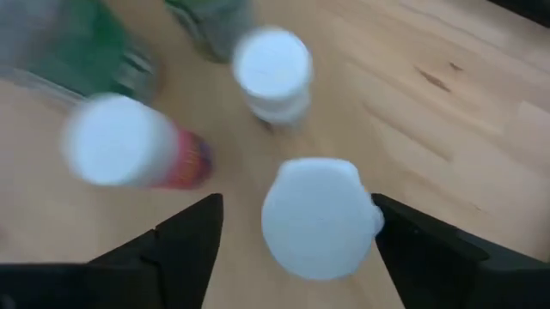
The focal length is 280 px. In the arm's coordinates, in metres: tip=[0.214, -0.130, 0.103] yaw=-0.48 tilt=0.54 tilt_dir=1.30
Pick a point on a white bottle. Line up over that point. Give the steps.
White bottle: pixel (271, 58)
Spot straight below the gripper: (300, 203)
Offset right in the picture ~ -0.011 m
Offset up in the picture ~ 0.062 m
Picture right, in the arm's axes = (cos(yaw), sin(yaw)) = (cos(-0.48), sin(-0.48)) = (0.887, -0.462)
Picture up, in the arm's axes = (-sin(yaw), cos(yaw)) = (0.462, 0.887)
Move = offset right * picture right + offset up * picture up = -0.011 * (0.887, -0.462) + 0.062 * (0.462, 0.887) = (0.019, 0.060) m
Target = tip + move = (0.214, -0.130) + (0.019, 0.060) = (0.233, -0.070) m
Distance to move = sqrt(0.019**2 + 0.060**2) = 0.063 m
Lined up already (within 0.02 m)? 0.063 >= 0.02, so no
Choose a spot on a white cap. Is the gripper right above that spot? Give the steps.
White cap: pixel (121, 136)
Spot straight below the gripper: (300, 203)
Offset right in the picture ~ -0.070 m
Offset up in the picture ~ 0.027 m
Picture right, in the arm's axes = (cos(yaw), sin(yaw)) = (cos(-0.48), sin(-0.48)) = (0.887, -0.462)
Picture up, in the arm's axes = (-sin(yaw), cos(yaw)) = (0.462, 0.887)
Move = offset right * picture right + offset up * picture up = -0.070 * (0.887, -0.462) + 0.027 * (0.462, 0.887) = (-0.050, 0.056) m
Target = tip + move = (0.214, -0.130) + (-0.050, 0.056) = (0.164, -0.074) m
Distance to move = sqrt((-0.050)**2 + 0.056**2) = 0.075 m
Lined up (within 0.02 m)? 0.075 >= 0.02, so no
